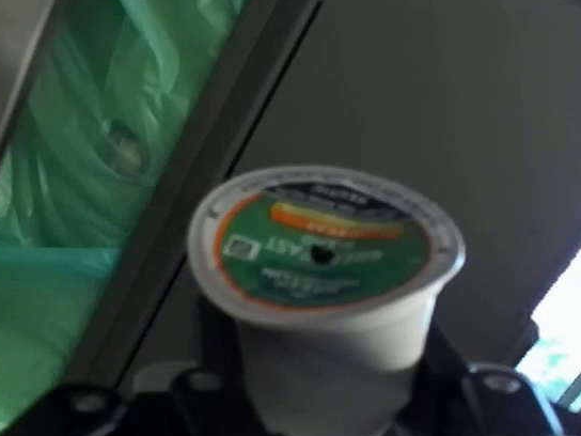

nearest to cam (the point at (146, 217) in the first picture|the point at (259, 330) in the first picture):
the point at (259, 330) in the first picture
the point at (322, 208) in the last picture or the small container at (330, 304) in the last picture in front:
the small container at (330, 304) in the last picture
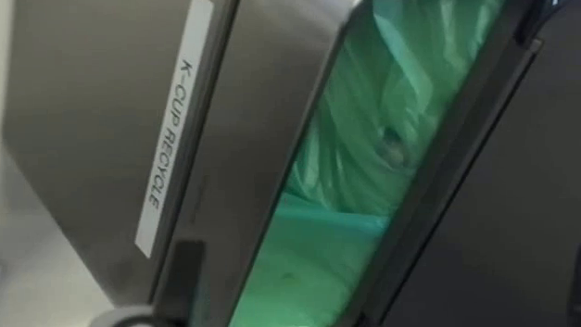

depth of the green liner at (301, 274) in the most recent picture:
0.369 metres
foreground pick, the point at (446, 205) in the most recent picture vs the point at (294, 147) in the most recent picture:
the point at (294, 147) in the most recent picture
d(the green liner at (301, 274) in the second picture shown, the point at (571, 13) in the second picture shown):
0.187 metres
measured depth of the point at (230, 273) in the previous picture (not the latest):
0.143 metres
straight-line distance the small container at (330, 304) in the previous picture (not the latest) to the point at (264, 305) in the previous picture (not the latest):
0.011 metres
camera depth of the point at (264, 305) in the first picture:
0.136 metres
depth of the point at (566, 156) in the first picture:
0.249 metres
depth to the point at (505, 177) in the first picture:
0.252 metres
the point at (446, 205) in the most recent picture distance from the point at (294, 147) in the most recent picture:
0.124 metres
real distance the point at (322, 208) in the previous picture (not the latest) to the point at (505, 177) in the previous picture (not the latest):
0.111 metres
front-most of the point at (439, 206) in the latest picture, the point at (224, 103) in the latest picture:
the point at (224, 103) in the latest picture
